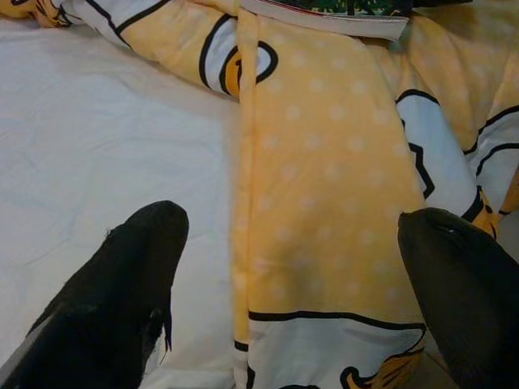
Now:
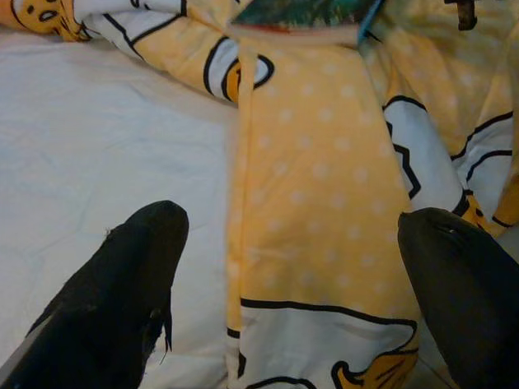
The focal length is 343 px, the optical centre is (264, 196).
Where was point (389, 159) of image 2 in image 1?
[404, 159]
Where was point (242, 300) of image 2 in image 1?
[250, 313]
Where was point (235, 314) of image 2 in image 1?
[242, 327]
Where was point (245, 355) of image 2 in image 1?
[253, 369]
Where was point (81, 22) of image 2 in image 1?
[60, 6]
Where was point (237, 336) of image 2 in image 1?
[245, 350]
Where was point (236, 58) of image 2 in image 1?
[235, 47]
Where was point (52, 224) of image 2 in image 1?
[39, 233]
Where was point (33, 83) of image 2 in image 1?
[9, 74]
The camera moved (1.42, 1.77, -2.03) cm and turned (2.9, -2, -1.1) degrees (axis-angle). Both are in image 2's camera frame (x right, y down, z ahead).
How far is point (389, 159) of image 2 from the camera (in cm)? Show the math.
Match in image 1: (404, 159)
Lens distortion: small
With the camera's turn undone = (404, 159) rotated by (-2.9, 2, 1.1) degrees = (418, 179)
Disparity in x = 418 - 389 = 29 px
Pixels from centre = 418 - 264 = 154 px
Depth = (focal length × move right - pixels from centre × move ahead) / disparity = (343 × 1.42 - 154 × (-2.03)) / 29 = (487.06 - (-312.62)) / 29 = 799.68 / 29 = 27.6 cm
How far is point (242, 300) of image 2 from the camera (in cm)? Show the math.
Match in image 1: (250, 313)
Lens distortion: small
With the camera's turn undone = (250, 313) rotated by (-2.9, 2, 1.1) degrees = (259, 332)
Disparity in y = 332 - 300 = 32 px
Pixels from centre = 332 - 196 = 136 px
Depth = (focal length × move down - pixels from centre × move ahead) / disparity = (343 × 1.77 - 136 × (-2.03)) / 32 = (607.11 - (-276.08)) / 32 = 883.19 / 32 = 27.6 cm
